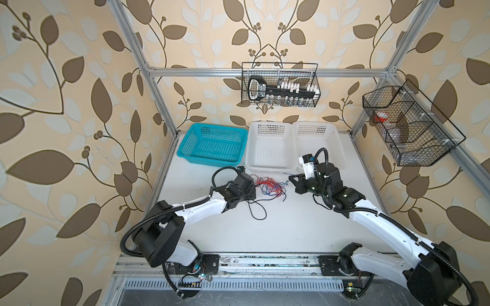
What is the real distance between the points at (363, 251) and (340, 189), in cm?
22.6
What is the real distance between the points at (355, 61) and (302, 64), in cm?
25.2
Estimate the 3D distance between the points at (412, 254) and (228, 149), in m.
0.908
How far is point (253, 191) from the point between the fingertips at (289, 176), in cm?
16.6
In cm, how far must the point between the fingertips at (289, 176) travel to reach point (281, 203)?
18.5
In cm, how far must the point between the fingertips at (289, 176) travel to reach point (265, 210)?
22.4
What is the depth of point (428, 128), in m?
0.694
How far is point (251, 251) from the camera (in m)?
0.791
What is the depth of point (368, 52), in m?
0.874
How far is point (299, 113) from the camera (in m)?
1.143
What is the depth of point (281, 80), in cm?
80.8
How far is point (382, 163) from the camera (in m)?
1.004
